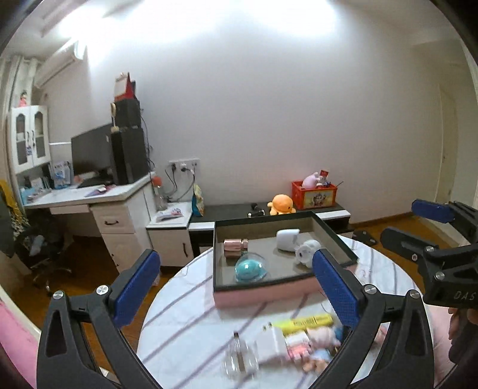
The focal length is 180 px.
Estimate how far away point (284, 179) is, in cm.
145.9
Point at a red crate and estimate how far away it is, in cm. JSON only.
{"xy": [315, 194], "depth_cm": 127.8}
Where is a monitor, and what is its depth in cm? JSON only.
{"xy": [93, 153], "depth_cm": 114.7}
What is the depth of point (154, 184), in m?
1.29
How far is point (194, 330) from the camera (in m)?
0.23
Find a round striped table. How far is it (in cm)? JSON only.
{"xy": [185, 323], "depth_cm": 24.9}
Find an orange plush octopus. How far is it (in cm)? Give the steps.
Pixel: (280, 204)
Edge pixels: (267, 206), (293, 202)
Span in the image = √((293 − 267)² + (206 − 202)²) = 26 px
Actual span ≈ 18.6 cm
Distance = focal length × actual span ÷ span in the image = 180 × 18.6 ÷ 26 = 128.8 cm
